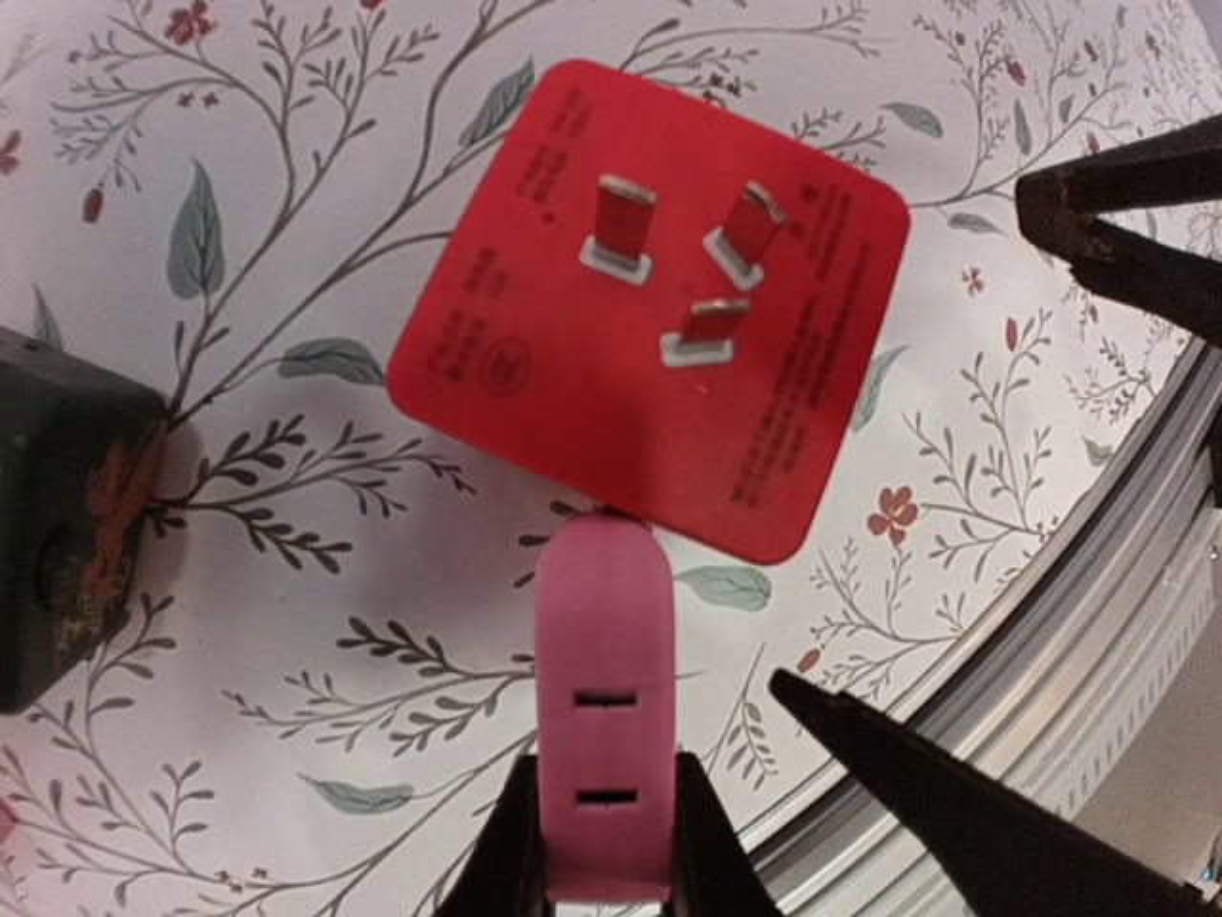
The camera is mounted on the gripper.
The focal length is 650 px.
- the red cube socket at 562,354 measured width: 2.3 in
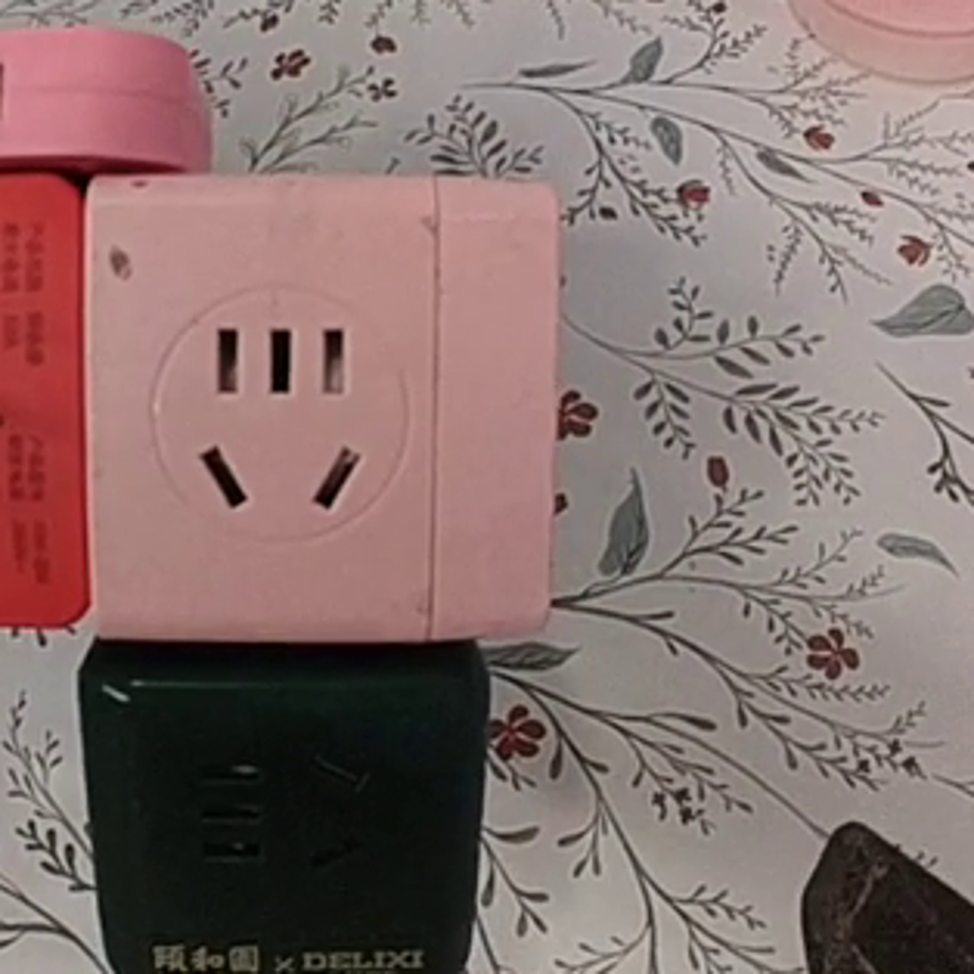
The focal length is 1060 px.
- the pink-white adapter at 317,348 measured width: 2.2 in
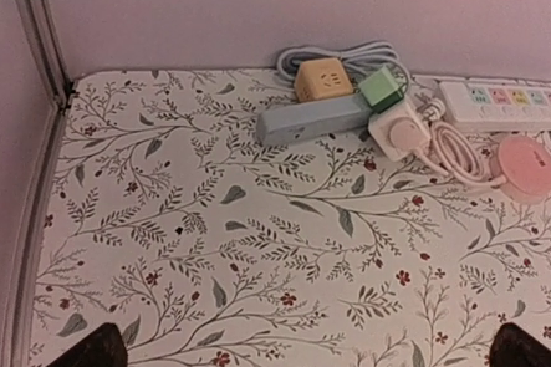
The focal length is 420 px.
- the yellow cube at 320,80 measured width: 2.7 in
